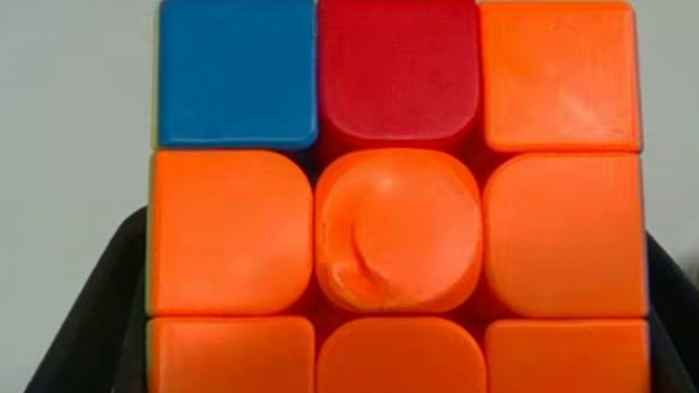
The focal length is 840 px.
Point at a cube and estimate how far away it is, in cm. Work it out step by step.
Location: (398, 241)
Opposite edges: (316, 232), (482, 232)
Size in pixels = 482 − 316 = 166 px
Physical size ≈ 2.0 cm
Depth = focal length × physical size ÷ size in pixels = 840 × 2.0 ÷ 166 = 10.1 cm
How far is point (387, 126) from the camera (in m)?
0.10
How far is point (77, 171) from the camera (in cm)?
30.4
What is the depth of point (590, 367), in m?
0.10
